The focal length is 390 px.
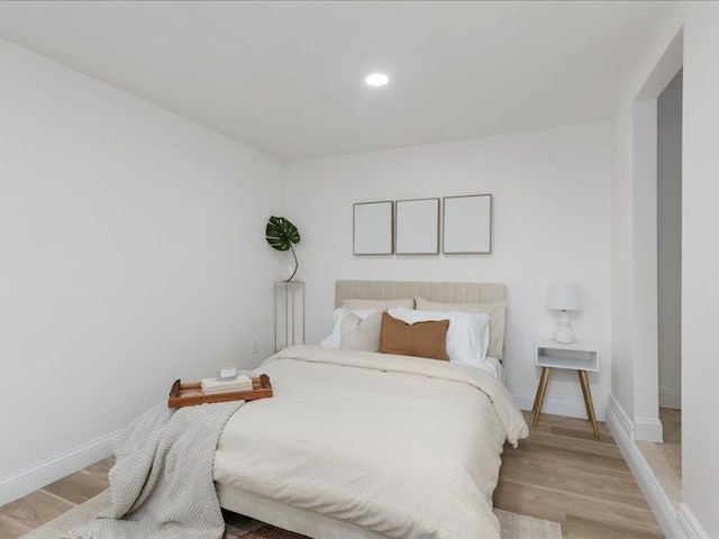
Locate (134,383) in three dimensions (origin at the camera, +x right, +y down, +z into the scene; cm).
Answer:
(-161, 81, 278)

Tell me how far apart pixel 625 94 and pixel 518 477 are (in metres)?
2.60

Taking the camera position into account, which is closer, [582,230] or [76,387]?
[76,387]

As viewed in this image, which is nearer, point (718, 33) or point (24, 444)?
point (718, 33)

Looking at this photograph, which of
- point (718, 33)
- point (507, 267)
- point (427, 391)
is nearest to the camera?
point (718, 33)

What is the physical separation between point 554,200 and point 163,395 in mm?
3543

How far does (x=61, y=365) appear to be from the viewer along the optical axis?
93.0 inches

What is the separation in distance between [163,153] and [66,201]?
2.71ft

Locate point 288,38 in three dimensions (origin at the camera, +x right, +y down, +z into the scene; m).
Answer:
(-0.38, -1.22, 2.06)

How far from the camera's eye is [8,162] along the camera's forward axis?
2.12m

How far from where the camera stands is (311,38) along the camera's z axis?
2.06 metres

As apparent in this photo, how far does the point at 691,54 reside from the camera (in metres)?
1.62

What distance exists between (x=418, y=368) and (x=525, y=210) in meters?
1.86

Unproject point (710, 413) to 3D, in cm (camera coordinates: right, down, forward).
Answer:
(129, 53, 143)

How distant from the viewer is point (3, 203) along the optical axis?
210cm

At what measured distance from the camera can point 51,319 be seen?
7.59 feet

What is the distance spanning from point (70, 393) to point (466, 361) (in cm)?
262

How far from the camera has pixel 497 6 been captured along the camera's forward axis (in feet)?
5.91

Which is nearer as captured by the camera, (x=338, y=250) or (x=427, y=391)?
(x=427, y=391)

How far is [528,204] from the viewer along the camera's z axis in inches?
134

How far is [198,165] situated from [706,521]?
372 centimetres

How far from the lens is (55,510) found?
2.05 m

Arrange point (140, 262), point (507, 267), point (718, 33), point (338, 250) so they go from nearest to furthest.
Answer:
point (718, 33), point (140, 262), point (507, 267), point (338, 250)
